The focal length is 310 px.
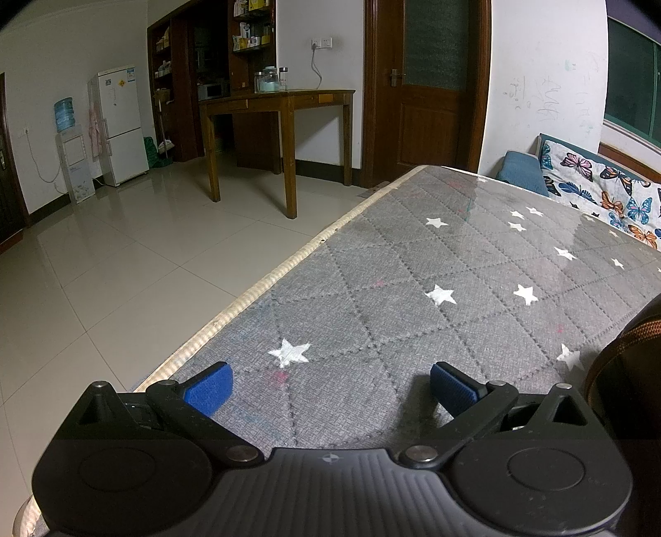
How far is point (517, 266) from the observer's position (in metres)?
0.238

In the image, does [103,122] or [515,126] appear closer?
[515,126]

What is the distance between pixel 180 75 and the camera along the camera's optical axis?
2.598m

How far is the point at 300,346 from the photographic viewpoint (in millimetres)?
171

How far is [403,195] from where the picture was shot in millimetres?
361

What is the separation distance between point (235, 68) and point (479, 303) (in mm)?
3076

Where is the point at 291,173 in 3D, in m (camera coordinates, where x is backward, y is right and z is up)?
(-1.627, -0.228, 0.657)

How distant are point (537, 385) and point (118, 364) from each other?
1.231 meters

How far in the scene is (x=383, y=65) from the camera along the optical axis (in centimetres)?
169.4

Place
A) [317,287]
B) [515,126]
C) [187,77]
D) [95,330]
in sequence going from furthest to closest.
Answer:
[187,77] > [515,126] > [95,330] > [317,287]

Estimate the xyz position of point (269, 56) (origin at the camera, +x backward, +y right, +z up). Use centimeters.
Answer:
(-200.5, -52.4, 198.8)

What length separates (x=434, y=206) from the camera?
335 millimetres

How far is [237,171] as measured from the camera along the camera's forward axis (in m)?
2.623

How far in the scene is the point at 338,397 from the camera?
5.68 inches

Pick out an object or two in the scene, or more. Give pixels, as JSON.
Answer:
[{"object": "brown woven band", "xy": [632, 335]}]

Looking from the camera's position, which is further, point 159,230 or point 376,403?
point 159,230

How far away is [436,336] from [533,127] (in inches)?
75.53

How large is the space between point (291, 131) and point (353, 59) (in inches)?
34.13
